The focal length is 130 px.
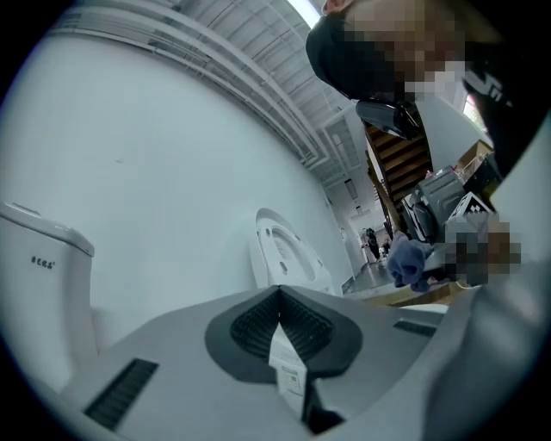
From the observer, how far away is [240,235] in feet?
1.957

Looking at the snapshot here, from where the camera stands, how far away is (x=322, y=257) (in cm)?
124.3

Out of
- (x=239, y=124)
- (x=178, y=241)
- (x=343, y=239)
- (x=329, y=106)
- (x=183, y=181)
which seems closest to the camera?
(x=178, y=241)

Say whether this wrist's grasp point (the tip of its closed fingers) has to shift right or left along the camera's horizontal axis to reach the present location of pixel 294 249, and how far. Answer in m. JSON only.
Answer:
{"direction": "right", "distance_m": 0.092}

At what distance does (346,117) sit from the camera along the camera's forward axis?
1621 mm

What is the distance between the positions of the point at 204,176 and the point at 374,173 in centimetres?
358.4

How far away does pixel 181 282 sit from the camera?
328 millimetres

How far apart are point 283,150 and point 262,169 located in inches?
39.84

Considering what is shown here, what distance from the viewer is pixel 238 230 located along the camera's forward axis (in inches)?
23.54

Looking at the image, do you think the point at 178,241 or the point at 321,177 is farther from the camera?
the point at 321,177

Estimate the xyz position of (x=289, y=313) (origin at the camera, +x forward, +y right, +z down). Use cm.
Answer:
(9.2, 1.2, 7.4)

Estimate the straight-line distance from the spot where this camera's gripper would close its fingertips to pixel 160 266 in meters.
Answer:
0.403

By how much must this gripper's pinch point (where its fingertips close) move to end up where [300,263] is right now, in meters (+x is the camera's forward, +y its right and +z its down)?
(0.533, 0.119, 0.156)

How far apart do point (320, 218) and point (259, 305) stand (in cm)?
178.6

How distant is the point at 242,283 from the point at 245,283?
17mm

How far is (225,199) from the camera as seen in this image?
61.7 centimetres

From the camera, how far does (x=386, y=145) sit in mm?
1809

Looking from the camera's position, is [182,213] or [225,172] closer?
[182,213]

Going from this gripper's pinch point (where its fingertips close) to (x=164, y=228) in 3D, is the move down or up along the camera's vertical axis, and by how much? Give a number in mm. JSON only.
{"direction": "up", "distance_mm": 33}

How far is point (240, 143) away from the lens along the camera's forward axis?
37.55 inches

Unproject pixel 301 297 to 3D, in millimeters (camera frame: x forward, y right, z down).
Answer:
(87, 20, 55)

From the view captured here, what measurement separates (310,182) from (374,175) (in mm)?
1942

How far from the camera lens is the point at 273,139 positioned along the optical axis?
167.1 cm

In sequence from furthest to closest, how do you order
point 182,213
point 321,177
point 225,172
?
1. point 321,177
2. point 225,172
3. point 182,213

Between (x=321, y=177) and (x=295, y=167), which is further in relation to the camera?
(x=321, y=177)

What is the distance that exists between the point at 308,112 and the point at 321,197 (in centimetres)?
151.6

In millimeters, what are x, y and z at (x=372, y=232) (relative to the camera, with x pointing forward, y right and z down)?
(4323, 3741, 408)
